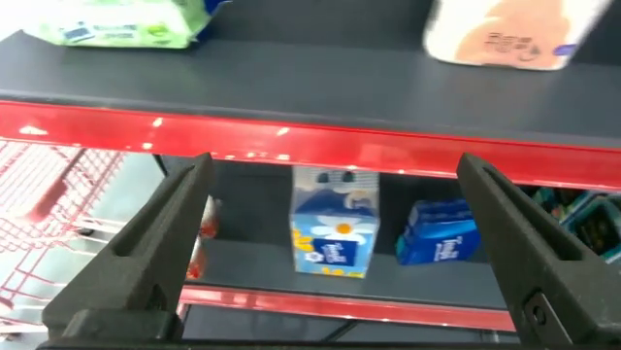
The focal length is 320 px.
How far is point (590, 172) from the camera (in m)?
0.278
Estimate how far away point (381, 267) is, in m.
0.648
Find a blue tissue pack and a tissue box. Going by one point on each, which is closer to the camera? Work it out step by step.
Blue tissue pack: at (441, 238), depth ≈ 57.9 cm
Tissue box: at (335, 212), depth ≈ 48.9 cm
Depths: 48.9 < 57.9
Closer: tissue box
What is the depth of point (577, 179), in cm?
28.0
